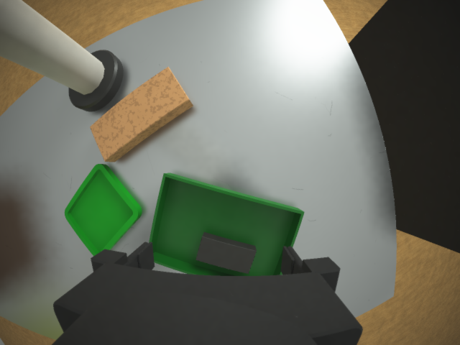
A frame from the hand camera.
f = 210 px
(1) How far must the end effector move forward until its tips are level with the tray at x=221, y=219? (in mm)
Solution: Around 101 mm to go.
(2) How far must the end effector move forward until its tips are level with the box at x=139, y=115? (in mm)
Solution: Around 82 mm to go.
(3) How far must the end effector move forward until its tips are level with the tray at x=101, y=210? (in mm)
Solution: Around 102 mm to go.
(4) How far must the end effector move forward until its tips are level with the block at x=226, y=253? (in mm)
Solution: Around 84 mm to go.
(5) How far must the end effector move forward until its tips are level with the spot at x=27, y=213? (in mm)
Solution: Around 106 mm to go.
(6) How far must the end effector move forward until its tips are level with the spot at x=305, y=247? (in mm)
Solution: Around 103 mm to go.
(7) What's the hand-relative offset to the spot at x=15, y=157? (in mm)
Solution: It needs 402 mm left, 84 mm up and 108 mm forward.
